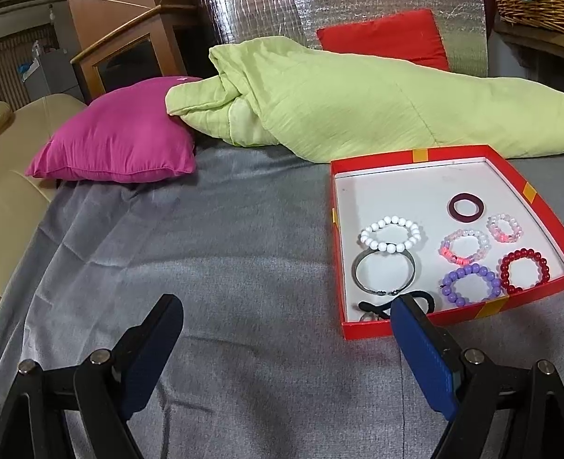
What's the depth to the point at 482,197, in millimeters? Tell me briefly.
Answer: The z-distance from the camera to the point at 482,197 is 309mm.
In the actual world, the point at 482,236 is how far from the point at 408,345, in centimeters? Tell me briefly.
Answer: The segment joining the point at 482,236 and the point at 408,345 has a length of 24.8cm.
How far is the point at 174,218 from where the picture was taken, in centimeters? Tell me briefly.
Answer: The camera is separated from the point at 174,218 by 46.8cm.
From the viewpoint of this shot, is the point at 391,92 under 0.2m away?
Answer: no
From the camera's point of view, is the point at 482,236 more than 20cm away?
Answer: yes
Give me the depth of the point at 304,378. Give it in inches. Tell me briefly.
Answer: Looking through the camera, the point at 304,378 is about 8.4in away.
